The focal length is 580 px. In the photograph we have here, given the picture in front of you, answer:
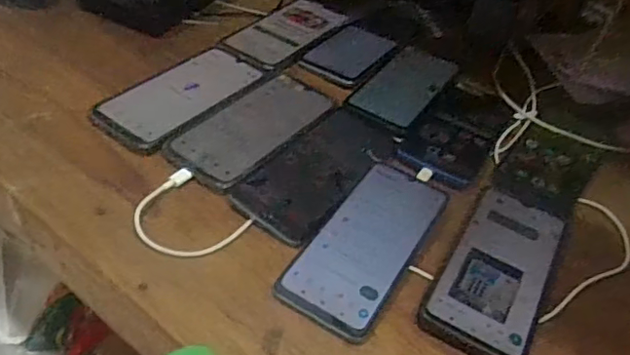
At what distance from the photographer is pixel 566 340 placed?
1.409 ft

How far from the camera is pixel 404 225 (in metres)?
0.464

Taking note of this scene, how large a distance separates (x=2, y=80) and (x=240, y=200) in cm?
28.0

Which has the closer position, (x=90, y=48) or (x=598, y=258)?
(x=598, y=258)

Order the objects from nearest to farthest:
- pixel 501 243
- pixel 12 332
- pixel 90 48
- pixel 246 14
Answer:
pixel 501 243
pixel 90 48
pixel 246 14
pixel 12 332

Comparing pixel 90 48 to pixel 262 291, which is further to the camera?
pixel 90 48

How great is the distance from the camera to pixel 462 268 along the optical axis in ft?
1.458

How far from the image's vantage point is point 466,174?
0.533m

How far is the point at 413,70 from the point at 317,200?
0.253 metres

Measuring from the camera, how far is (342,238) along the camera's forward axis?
1.487ft

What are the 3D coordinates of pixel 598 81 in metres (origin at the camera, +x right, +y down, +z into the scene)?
(0.326, -0.110, 0.667)

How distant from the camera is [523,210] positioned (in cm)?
50.4

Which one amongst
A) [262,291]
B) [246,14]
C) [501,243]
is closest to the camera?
[262,291]

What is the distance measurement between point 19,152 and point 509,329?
419 millimetres

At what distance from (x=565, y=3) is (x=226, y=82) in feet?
1.461

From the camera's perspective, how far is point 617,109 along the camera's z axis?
2.077 ft

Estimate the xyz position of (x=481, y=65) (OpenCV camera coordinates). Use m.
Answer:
(0.197, -0.132, 0.684)

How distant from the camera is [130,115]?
536mm

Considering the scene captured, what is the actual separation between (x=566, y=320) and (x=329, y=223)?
19.4 centimetres

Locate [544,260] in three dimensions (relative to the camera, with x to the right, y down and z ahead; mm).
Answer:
(184, 67, 465)

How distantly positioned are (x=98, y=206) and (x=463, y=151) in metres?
0.333

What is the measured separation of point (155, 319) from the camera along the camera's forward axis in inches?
15.51

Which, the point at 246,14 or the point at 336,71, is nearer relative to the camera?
the point at 336,71
